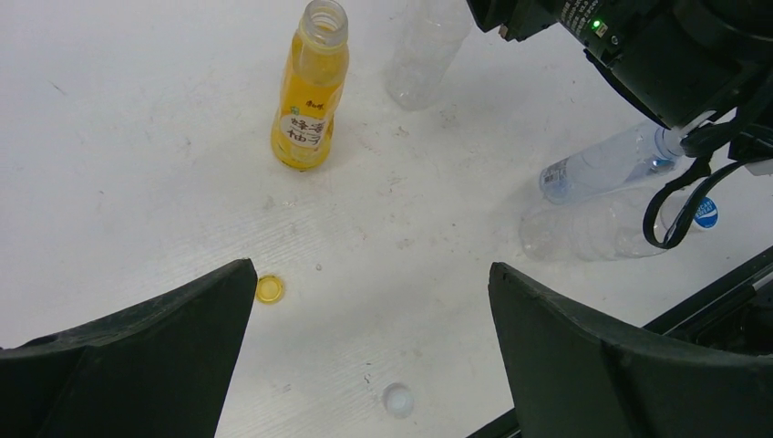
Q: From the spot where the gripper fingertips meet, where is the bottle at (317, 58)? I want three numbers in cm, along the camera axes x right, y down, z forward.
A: (-3.9, -12.6, 11.1)
